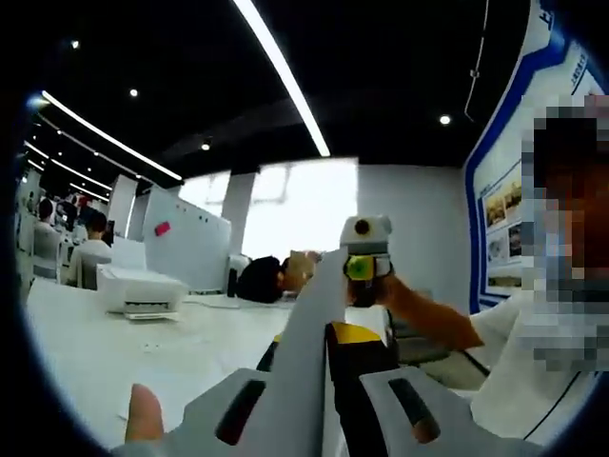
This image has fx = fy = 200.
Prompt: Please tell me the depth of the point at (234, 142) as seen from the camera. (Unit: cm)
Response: 279.3

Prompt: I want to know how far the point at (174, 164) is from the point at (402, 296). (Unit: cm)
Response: 468.2

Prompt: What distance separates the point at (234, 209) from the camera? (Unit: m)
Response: 3.255

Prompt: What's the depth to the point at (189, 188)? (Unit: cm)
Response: 383.0

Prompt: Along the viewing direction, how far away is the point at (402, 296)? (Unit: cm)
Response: 34.2

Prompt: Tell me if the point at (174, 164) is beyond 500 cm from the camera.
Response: no

